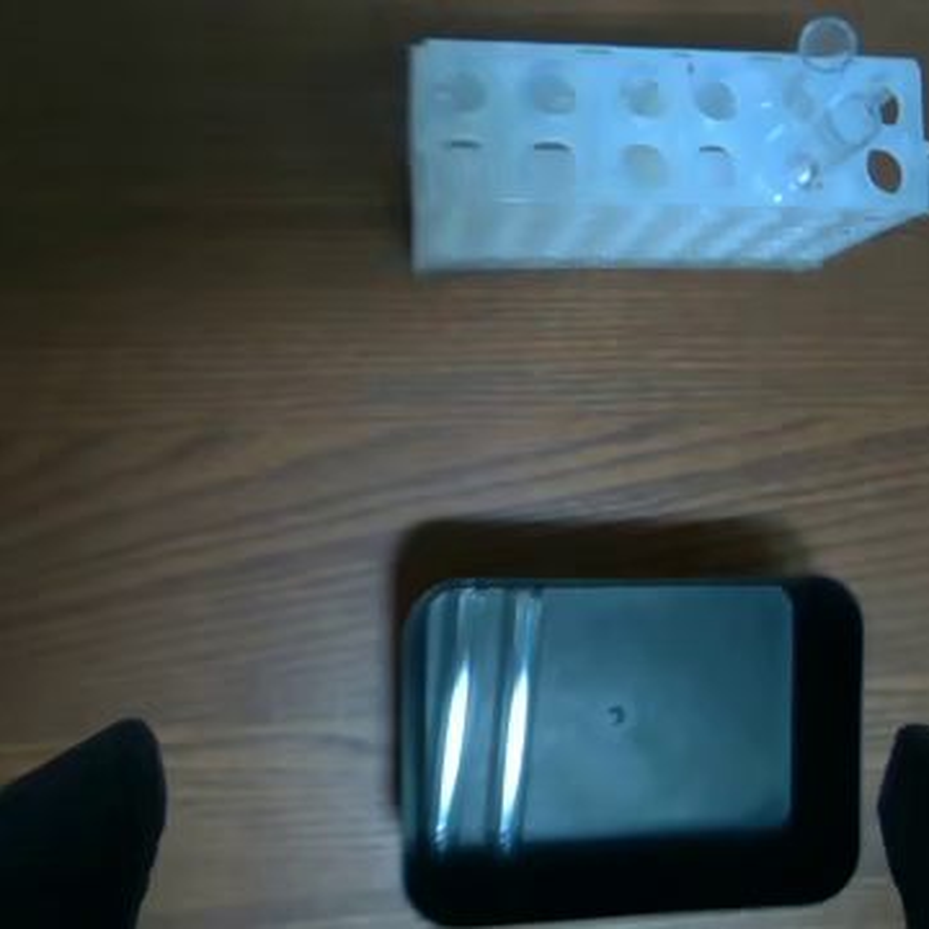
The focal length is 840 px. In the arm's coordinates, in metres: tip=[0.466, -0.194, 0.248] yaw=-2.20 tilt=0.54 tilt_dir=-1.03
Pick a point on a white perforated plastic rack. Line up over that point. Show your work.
White perforated plastic rack: at (612, 156)
Where the gripper would land: (417, 570)
Error right in the image ≈ 0.058 m
Error up in the image ≈ 0.143 m
Image right, in the arm's axes = (cos(yaw), sin(yaw)) = (cos(-2.20), sin(-2.20)) = (-0.589, -0.808)
Image up, in the arm's axes = (-sin(yaw), cos(yaw)) = (0.808, -0.589)
Move = error right * image right + error up * image up = 0.058 * (-0.589, -0.808) + 0.143 * (0.808, -0.589) = (0.081, -0.131) m
Target = tip + move = (0.466, -0.194) + (0.081, -0.131) = (0.547, -0.325) m
Distance to move = sqrt(0.081^2 + (-0.131)^2) = 0.154 m
Lined up before moving (within 0.02 m)? 0.154 >= 0.02, so no
